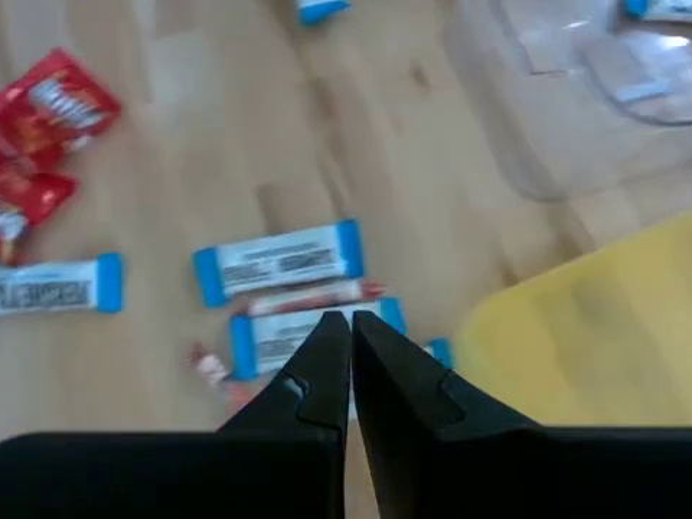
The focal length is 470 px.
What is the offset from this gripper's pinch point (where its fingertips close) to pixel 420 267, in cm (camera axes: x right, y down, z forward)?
(4.0, -1.3, 17.0)

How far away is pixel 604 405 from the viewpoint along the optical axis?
0.266 metres

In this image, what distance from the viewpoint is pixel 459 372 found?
26.3 cm

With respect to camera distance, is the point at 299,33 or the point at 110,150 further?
the point at 299,33

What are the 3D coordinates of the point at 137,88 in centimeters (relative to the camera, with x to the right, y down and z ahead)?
(-13.7, -11.3, 30.0)

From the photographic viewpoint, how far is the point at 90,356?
0.829 feet

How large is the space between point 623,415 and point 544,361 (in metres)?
0.050

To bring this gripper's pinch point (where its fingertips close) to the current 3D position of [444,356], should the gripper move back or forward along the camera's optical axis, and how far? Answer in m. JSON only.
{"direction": "forward", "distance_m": 0.151}

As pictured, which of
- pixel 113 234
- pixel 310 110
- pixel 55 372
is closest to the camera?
pixel 55 372

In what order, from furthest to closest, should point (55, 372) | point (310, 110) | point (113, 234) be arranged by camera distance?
1. point (310, 110)
2. point (113, 234)
3. point (55, 372)

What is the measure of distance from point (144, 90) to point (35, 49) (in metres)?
0.085

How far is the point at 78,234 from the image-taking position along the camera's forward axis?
271mm

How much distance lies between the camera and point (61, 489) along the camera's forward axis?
35 mm

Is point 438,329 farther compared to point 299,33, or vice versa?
point 299,33

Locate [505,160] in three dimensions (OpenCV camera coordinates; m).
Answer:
(0.100, -0.062, 0.303)

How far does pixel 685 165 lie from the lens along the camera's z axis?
0.311 meters

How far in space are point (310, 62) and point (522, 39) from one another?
147 millimetres

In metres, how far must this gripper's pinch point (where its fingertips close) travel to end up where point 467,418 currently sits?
0.049

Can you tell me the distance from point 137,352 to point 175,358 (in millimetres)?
21

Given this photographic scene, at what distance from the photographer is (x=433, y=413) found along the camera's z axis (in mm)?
65

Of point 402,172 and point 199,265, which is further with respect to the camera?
point 402,172

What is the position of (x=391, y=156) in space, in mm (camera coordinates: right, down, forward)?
(28, -65, 298)

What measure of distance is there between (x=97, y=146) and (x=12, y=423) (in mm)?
168

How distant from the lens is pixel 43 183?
0.265 meters

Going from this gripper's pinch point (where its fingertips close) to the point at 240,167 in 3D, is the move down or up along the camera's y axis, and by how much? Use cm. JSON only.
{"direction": "up", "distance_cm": 7.5}

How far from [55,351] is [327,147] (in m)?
0.200

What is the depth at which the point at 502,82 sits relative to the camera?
1.044ft
